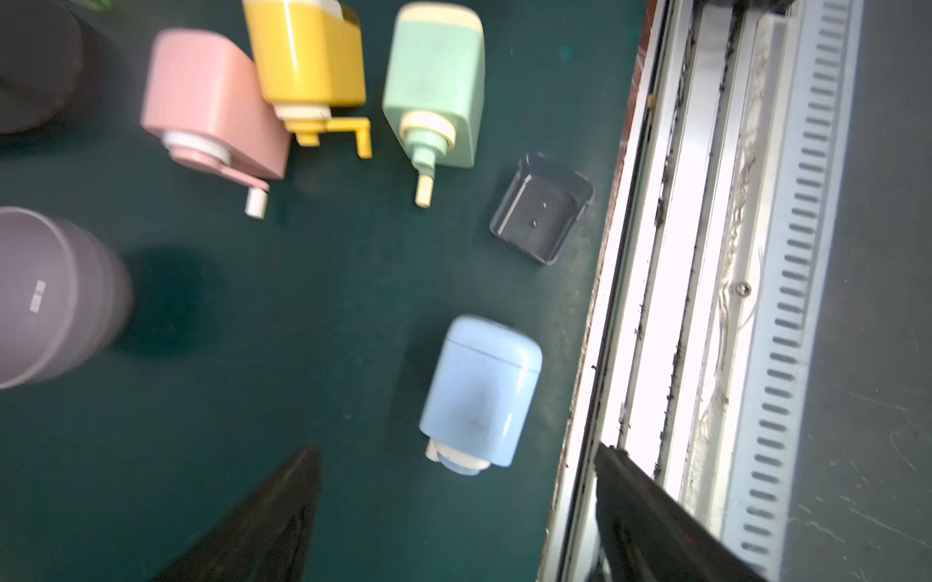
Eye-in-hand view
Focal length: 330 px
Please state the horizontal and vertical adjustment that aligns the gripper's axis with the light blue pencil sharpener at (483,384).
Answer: Move 1.1 centimeters right and 3.3 centimeters down.
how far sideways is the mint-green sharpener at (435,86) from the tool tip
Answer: 1.5 centimeters left, more or less.
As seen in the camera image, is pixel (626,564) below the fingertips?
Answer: Yes.
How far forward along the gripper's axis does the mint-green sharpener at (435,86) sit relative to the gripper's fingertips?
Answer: Around 15.1 centimeters to go.
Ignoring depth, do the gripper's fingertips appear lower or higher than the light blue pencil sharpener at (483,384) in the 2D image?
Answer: In the 2D image, the gripper's fingertips appear lower than the light blue pencil sharpener at (483,384).
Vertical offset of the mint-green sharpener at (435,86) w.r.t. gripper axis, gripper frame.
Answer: Looks like 9.8 centimeters up.
